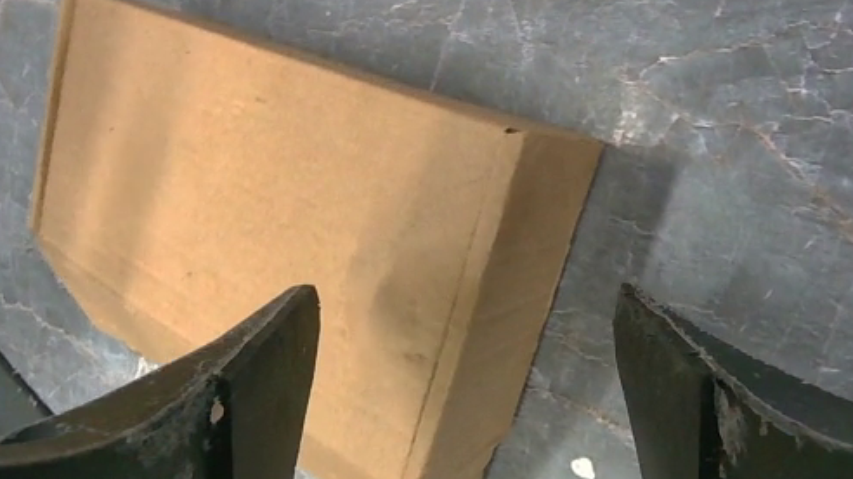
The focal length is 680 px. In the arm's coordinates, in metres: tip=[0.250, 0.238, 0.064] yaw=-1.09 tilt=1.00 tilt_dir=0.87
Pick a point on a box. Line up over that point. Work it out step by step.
Box: pixel (221, 169)
Going straight down, the gripper lands at: (470, 303)
Error right in the image ≈ -0.079 m
Error up in the image ≈ 0.034 m
Image right, in the arm's axes = (cos(yaw), sin(yaw)) = (cos(-1.09), sin(-1.09)) = (0.462, -0.887)
Image up, in the arm's axes = (-sin(yaw), cos(yaw)) = (0.887, 0.462)
Move = error right × image right + error up × image up = -0.079 × (0.462, -0.887) + 0.034 × (0.887, 0.462) = (-0.006, 0.086) m
Target = tip + move = (0.250, 0.238) + (-0.006, 0.086) = (0.244, 0.324) m
Length of the move = √((-0.006)² + 0.086²) = 0.086 m
Lined up already (within 0.02 m)? 0.086 ≥ 0.02, so no
